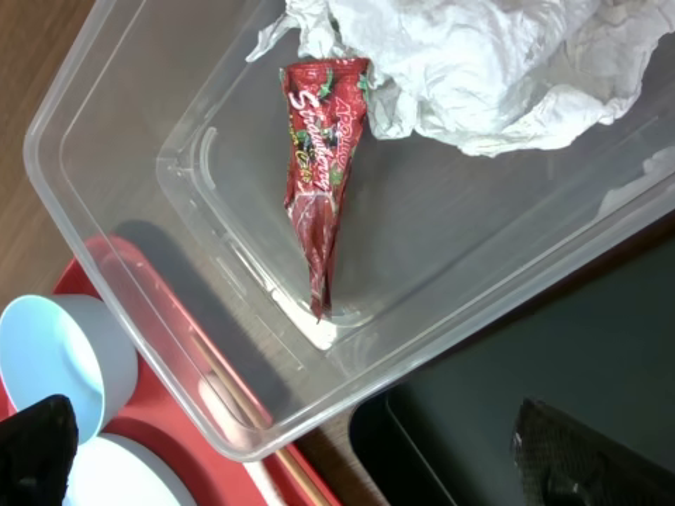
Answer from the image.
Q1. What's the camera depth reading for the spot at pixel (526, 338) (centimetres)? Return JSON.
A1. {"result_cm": 24}

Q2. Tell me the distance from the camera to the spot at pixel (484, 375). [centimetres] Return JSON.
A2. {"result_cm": 25}

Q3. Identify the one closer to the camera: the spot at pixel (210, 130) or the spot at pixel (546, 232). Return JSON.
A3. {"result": "spot at pixel (546, 232)"}

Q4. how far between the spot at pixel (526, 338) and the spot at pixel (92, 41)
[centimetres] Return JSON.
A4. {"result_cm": 24}

